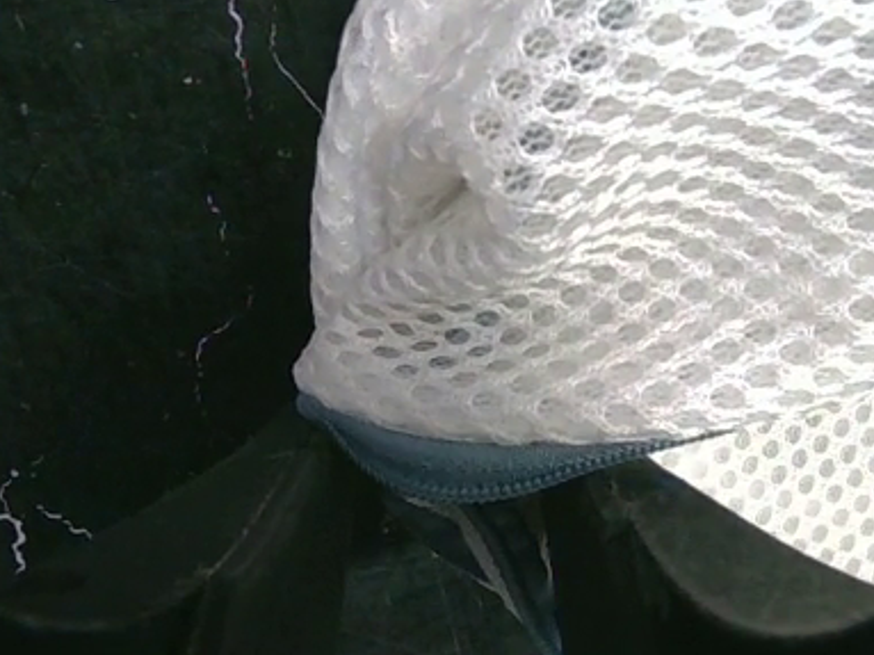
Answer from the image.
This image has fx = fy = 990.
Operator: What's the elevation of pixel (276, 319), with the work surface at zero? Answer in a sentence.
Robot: Its height is 0.0 cm.
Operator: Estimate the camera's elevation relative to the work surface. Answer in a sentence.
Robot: The camera is at 13.4 cm.
